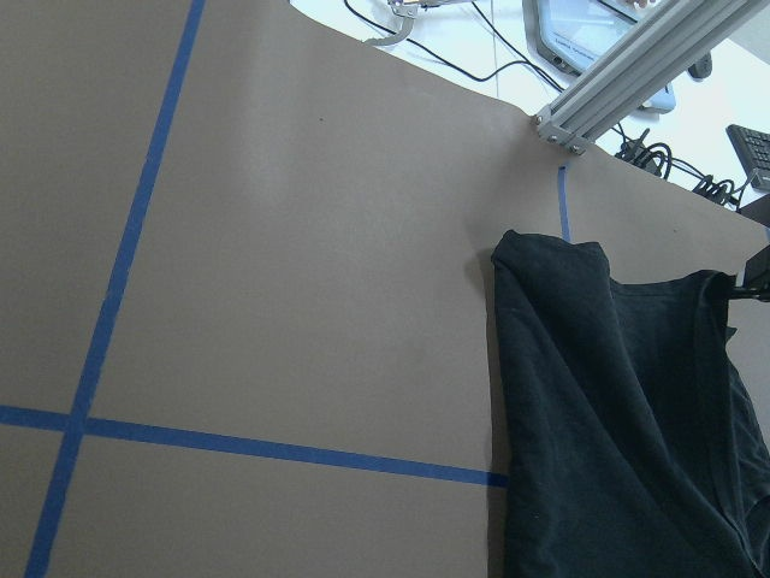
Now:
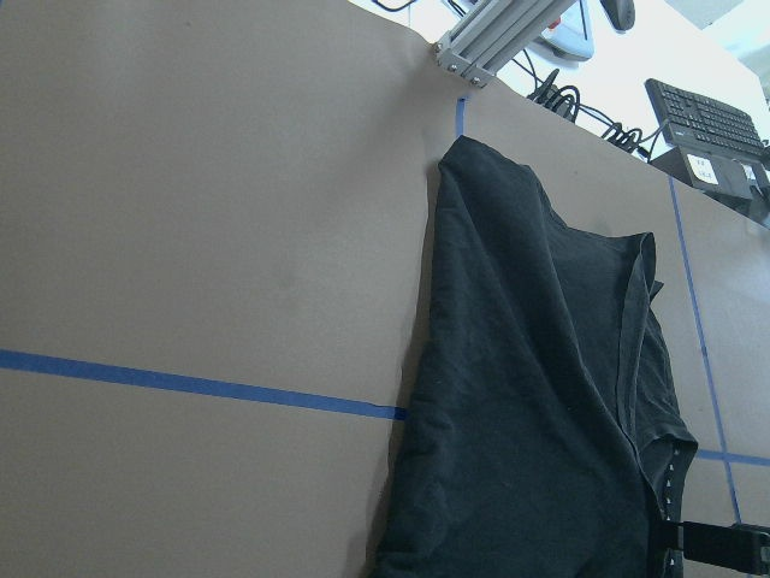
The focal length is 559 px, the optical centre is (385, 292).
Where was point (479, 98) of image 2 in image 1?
[578, 165]
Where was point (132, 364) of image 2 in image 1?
[295, 441]
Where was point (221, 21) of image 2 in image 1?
[349, 114]
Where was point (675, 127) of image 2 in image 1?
[762, 172]
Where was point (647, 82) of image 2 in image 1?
[729, 128]
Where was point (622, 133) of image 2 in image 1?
[712, 184]
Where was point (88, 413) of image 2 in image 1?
[261, 489]
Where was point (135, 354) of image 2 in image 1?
[296, 432]
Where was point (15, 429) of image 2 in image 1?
[202, 505]
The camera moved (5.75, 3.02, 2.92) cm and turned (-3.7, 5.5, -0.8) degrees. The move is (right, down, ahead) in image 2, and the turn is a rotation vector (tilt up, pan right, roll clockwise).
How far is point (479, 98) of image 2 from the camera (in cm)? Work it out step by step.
Same point in image 1: (578, 165)
Lens distortion: small
Corrected for the turn = (578, 165) rotated by (3.7, -5.5, 0.8) degrees = (524, 133)
Shift in x = 524 − 479 = 45 px
Pixels from centre = 524 − 385 = 139 px
Depth = (focal length × move right − pixels from centre × move ahead) ÷ shift = (559 × 5.75 − 139 × 2.92) ÷ 45 = (3214.25 − 405.88) ÷ 45 = 2808.37 ÷ 45 = 62.4 cm
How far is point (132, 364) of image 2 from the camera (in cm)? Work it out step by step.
Same point in image 1: (295, 441)
Lens distortion: small
Corrected for the turn = (295, 441) rotated by (3.7, -5.5, 0.8) degrees = (239, 404)
Shift in x = 239 − 132 = 107 px
Pixels from centre = 239 − 385 = -146 px
Depth = (focal length × move right − pixels from centre × move ahead) ÷ shift = (559 × 5.75 − (-146) × 2.92) ÷ 107 = (3214.25 − (-426.32)) ÷ 107 = 3640.57 ÷ 107 = 34.0 cm
